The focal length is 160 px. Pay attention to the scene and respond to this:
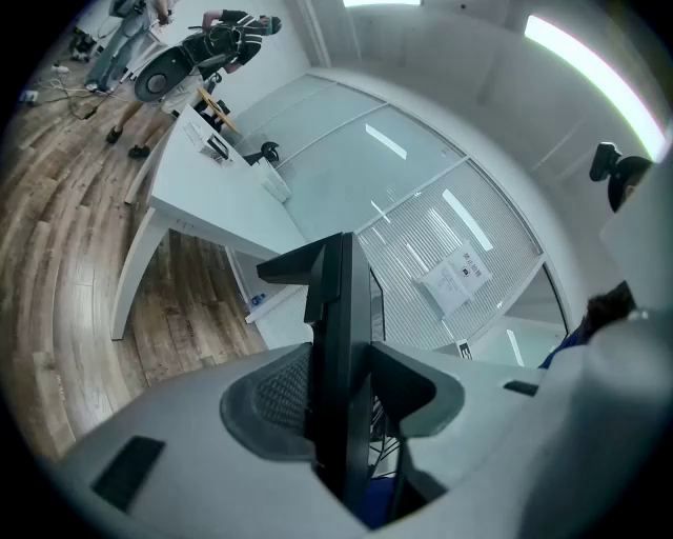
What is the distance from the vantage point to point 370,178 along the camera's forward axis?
120.4 centimetres

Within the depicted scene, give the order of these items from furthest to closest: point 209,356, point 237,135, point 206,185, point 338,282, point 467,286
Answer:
point 237,135, point 467,286, point 209,356, point 206,185, point 338,282

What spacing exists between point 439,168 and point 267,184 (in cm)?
140.2

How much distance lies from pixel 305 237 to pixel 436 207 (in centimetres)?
104.8

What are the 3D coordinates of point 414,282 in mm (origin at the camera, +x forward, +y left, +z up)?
(1018, -518, -102)

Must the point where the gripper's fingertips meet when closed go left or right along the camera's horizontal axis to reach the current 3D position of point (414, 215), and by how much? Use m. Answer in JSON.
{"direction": "right", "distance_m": 0.555}

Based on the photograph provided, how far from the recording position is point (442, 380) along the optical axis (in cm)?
5.4

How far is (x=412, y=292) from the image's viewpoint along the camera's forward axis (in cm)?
101.2

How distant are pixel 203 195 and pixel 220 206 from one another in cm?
5.6

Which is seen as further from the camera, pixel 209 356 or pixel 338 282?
pixel 209 356

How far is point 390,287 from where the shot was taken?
104.8 centimetres

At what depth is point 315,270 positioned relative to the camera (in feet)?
0.401

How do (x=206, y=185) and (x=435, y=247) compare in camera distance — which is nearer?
(x=206, y=185)

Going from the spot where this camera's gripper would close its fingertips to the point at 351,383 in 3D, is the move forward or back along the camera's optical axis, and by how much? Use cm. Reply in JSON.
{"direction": "back", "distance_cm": 2.4}

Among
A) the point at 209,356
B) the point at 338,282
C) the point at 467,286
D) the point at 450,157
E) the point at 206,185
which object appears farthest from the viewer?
the point at 450,157

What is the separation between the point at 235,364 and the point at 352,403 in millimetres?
73

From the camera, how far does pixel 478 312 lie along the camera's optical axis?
2.913 feet

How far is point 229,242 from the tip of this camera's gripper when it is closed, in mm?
433

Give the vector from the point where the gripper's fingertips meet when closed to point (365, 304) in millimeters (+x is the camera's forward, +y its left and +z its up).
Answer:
(8, -12, 25)

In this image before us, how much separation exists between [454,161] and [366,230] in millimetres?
1066

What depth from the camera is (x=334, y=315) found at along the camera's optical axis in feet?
0.343

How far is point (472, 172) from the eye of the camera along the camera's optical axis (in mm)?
1019

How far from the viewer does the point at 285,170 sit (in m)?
1.409

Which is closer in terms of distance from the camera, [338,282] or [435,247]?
[338,282]

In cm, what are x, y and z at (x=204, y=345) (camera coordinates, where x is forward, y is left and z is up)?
(70.0, 77.1, -45.0)

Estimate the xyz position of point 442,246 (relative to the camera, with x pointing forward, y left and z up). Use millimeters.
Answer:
(1006, -733, 148)

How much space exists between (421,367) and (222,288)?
1.409m
